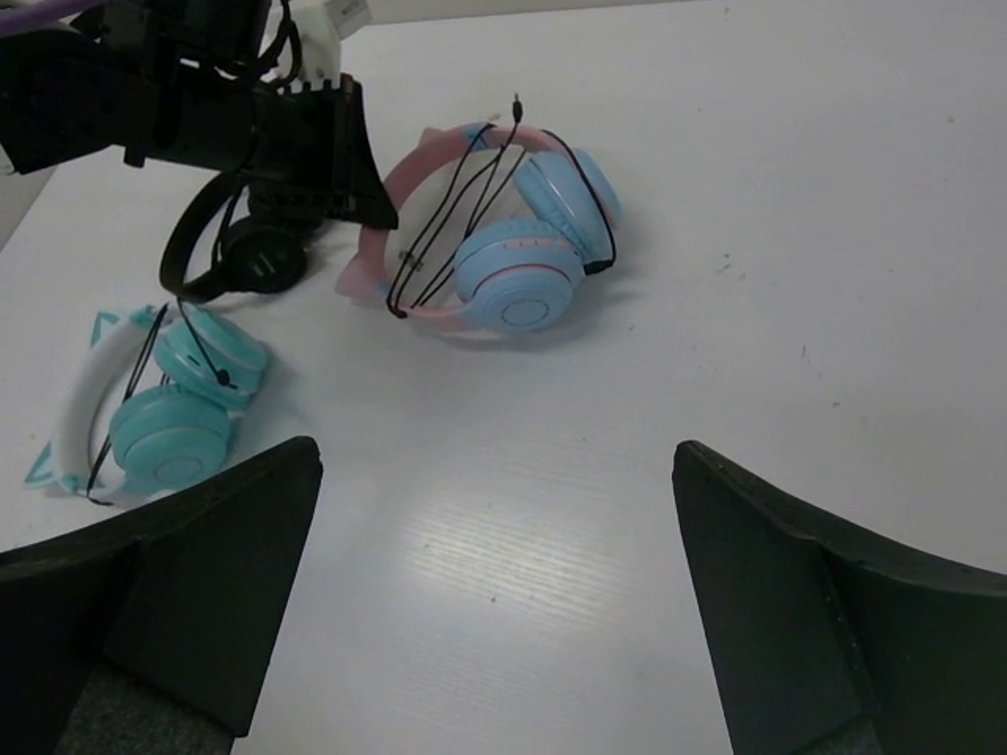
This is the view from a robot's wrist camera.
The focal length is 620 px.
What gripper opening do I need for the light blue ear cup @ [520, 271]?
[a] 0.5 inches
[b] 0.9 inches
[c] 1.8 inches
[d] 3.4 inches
[d]
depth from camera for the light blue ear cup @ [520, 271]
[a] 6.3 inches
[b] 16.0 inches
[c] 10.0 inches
[b]
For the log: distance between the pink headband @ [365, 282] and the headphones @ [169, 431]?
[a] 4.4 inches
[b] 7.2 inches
[b]
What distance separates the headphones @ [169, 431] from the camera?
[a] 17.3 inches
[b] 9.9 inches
[a]
